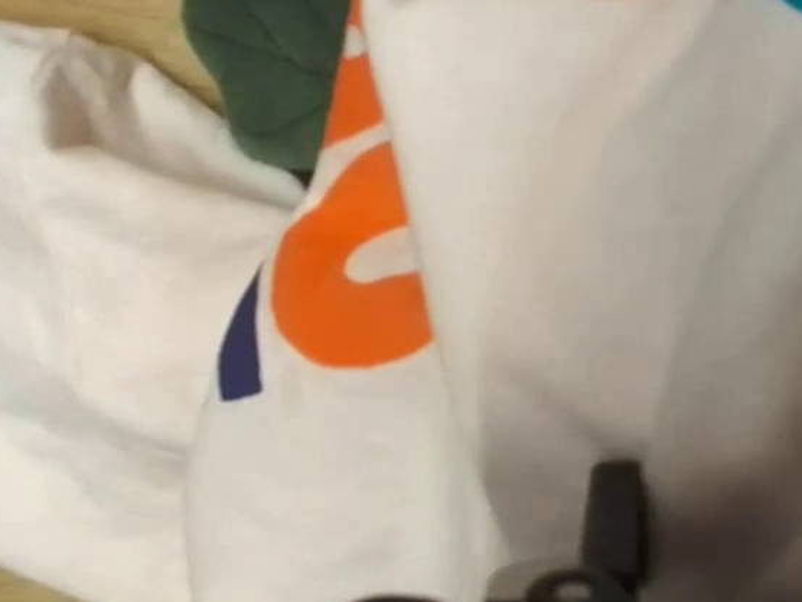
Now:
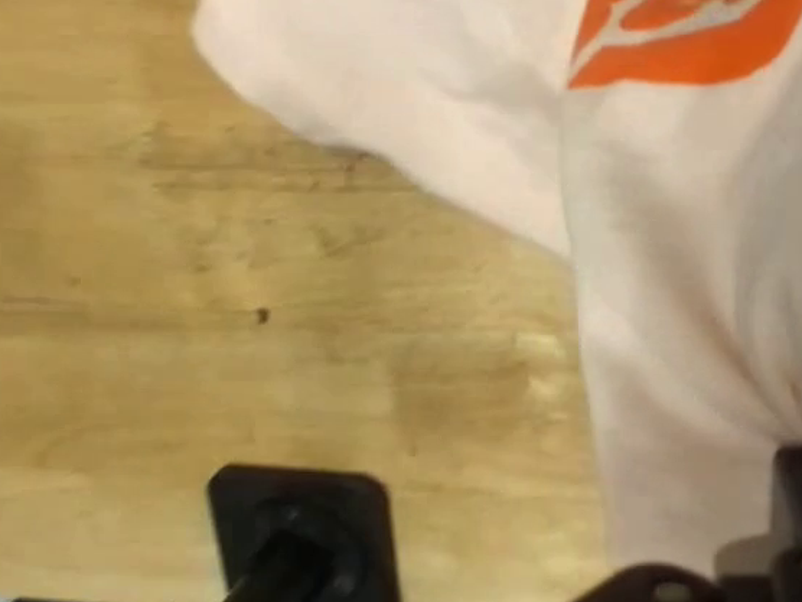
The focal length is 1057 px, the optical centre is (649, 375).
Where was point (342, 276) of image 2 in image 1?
out of view
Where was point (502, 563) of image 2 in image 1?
out of view
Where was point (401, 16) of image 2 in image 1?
out of view
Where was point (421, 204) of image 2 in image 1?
out of view
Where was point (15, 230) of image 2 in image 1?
out of view
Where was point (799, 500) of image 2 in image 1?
on the gripper
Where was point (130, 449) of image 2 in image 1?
out of view
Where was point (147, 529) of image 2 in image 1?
out of view
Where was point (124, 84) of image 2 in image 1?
out of view
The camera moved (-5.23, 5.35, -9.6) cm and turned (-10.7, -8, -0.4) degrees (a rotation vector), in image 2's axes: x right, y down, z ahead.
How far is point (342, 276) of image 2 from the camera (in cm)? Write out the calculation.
In image 1: out of view, so can't triangulate
Depth ~ 40.3 cm
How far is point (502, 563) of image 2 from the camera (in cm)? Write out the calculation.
In image 1: out of view, so can't triangulate
Depth ~ 45.2 cm
